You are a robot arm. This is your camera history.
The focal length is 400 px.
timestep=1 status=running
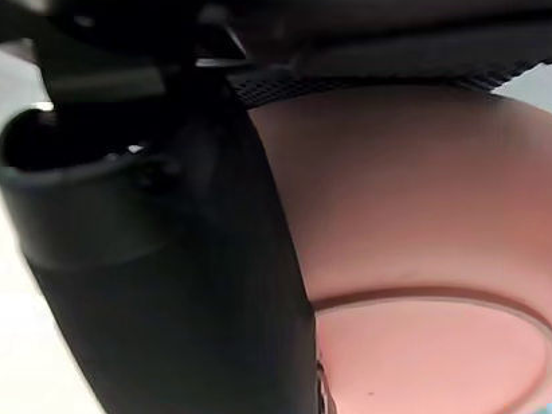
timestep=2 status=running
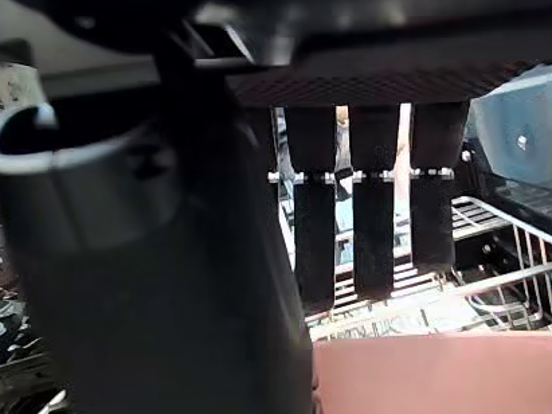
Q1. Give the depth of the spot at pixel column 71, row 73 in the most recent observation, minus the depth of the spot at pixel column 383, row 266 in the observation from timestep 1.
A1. -23 mm.

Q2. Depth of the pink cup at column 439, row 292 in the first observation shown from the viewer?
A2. Approx. 80 mm.

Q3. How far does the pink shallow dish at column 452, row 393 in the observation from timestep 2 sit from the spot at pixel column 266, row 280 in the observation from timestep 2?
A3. Approx. 89 mm.

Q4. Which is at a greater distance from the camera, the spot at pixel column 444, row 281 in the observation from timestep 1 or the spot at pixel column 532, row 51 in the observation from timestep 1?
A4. The spot at pixel column 444, row 281 in the observation from timestep 1.

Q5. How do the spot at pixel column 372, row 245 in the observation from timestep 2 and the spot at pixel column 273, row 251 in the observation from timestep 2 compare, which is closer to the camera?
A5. The spot at pixel column 273, row 251 in the observation from timestep 2.

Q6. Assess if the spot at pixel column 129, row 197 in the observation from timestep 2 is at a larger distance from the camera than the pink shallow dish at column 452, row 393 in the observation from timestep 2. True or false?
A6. False.

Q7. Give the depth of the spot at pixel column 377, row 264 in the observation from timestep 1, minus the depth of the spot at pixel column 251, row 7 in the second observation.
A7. 25 mm.

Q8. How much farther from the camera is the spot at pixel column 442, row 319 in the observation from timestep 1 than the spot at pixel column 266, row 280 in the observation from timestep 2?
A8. 25 mm.

